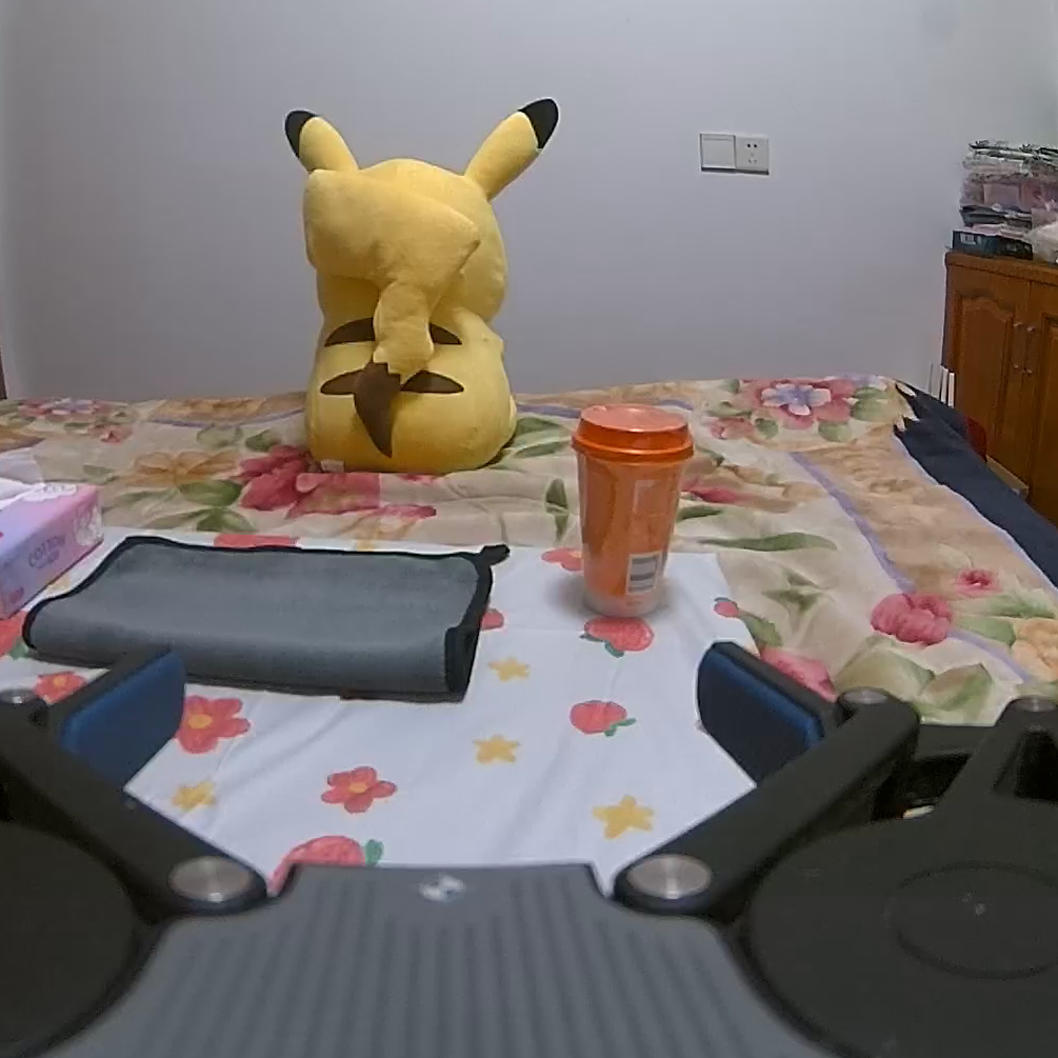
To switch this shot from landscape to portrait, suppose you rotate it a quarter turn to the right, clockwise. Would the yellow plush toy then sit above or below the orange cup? Above.
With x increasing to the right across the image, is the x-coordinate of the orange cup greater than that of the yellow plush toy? Yes.
